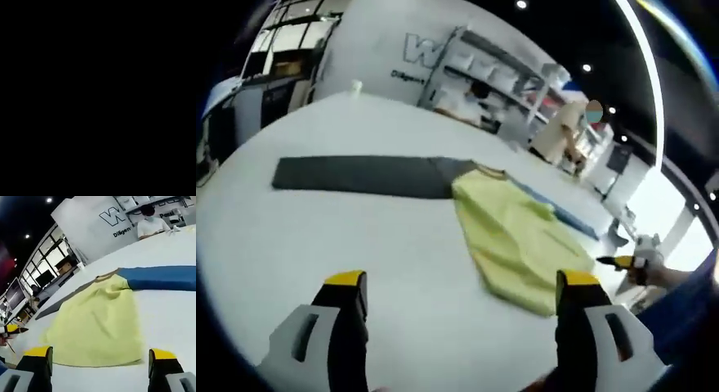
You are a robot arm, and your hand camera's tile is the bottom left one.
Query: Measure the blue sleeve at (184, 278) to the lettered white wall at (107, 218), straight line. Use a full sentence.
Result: Taking depth into account, the blue sleeve at (184, 278) and the lettered white wall at (107, 218) are 2.83 m apart.
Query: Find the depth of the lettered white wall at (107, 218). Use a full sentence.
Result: From where the picture was taken, the lettered white wall at (107, 218) is about 2.30 m away.
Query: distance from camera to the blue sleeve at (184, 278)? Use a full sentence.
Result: From the look of it, the blue sleeve at (184, 278) is 0.18 m from the camera.
